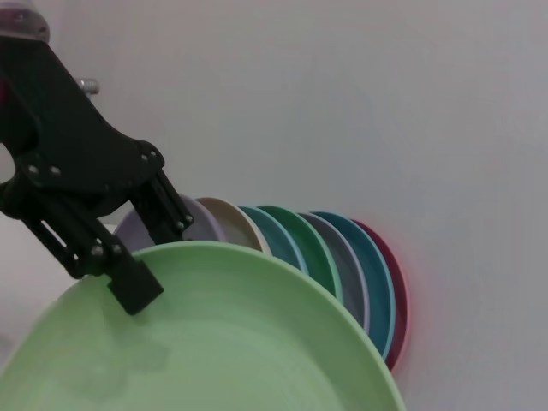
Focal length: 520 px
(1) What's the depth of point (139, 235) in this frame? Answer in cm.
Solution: Roughly 43.4 cm
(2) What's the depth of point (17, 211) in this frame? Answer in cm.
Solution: Roughly 25.5 cm
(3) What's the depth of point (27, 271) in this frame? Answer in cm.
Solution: Roughly 62.6 cm
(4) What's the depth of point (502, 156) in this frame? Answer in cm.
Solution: Roughly 44.4 cm
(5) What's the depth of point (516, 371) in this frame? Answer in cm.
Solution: Roughly 41.9 cm
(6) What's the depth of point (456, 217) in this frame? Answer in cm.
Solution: Roughly 47.1 cm
